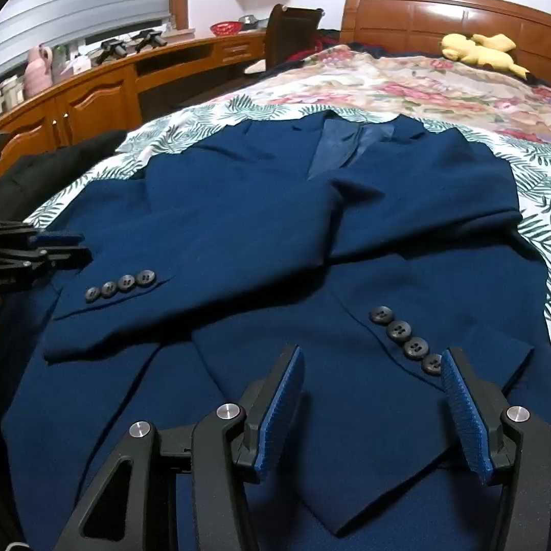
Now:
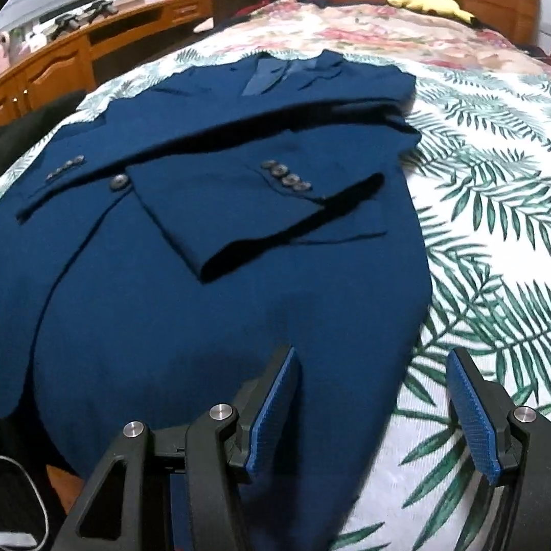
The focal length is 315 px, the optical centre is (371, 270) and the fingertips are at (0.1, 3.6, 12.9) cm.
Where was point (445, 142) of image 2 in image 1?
out of view
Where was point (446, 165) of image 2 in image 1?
out of view
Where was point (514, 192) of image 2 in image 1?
out of view
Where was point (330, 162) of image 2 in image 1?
[458, 314]
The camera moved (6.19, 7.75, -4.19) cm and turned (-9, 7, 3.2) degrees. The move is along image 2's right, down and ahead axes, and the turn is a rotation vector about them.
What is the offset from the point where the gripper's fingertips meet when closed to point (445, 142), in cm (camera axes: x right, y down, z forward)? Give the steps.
Match in image 1: out of view, so can't triangulate
Depth ≈ 30.9 cm
Right of the camera ≈ 7.9 cm
Down from the camera ≈ -13.6 cm
From the fingertips = (right, down, depth) - fingertips = (7.9, -13.6, 30.9) - (0.1, 3.6, 12.9) = (7.8, -17.2, 18.0) cm
Between the fingers? no
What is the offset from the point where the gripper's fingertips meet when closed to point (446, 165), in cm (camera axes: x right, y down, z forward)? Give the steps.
Match in image 1: out of view, so can't triangulate
Depth ≈ 27.6 cm
Right of the camera ≈ 7.0 cm
Down from the camera ≈ -9.8 cm
From the fingertips = (right, down, depth) - fingertips = (7.0, -9.8, 27.6) - (0.1, 3.6, 12.9) = (6.9, -13.4, 14.7) cm
Between the fingers? no
